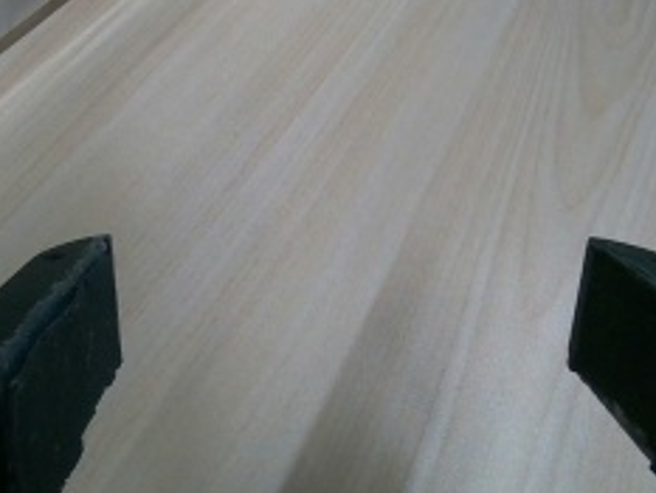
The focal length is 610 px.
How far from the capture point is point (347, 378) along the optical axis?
0.451 feet

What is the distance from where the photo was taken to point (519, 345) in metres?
0.152

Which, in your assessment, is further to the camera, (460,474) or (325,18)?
(325,18)

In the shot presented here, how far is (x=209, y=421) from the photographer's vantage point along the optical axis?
4.96 inches

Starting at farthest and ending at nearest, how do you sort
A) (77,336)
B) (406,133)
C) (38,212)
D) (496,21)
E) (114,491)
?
(496,21) > (406,133) > (38,212) > (114,491) > (77,336)

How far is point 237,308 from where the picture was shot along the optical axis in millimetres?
139

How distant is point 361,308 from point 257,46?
87 mm

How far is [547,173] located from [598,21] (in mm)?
83

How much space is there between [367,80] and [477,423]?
0.102m

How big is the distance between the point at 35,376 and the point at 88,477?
61mm

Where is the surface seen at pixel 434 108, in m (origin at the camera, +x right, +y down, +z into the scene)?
(0.032, -0.041, 0.185)

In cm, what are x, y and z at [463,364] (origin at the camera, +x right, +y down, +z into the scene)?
(3.1, 2.8, 14.6)

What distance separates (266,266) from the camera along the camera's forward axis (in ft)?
0.480

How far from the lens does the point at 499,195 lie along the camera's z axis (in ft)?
0.572

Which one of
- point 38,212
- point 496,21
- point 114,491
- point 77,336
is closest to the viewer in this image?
point 77,336

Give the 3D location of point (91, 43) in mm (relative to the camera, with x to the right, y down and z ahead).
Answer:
(-67, -57, 167)

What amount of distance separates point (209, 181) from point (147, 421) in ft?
0.200

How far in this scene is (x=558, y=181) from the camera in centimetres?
18.2

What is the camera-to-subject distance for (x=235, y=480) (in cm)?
12.2

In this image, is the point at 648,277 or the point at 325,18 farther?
the point at 325,18

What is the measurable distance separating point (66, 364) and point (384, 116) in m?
0.128

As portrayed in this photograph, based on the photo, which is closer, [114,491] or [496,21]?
[114,491]

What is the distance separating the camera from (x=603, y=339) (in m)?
0.090
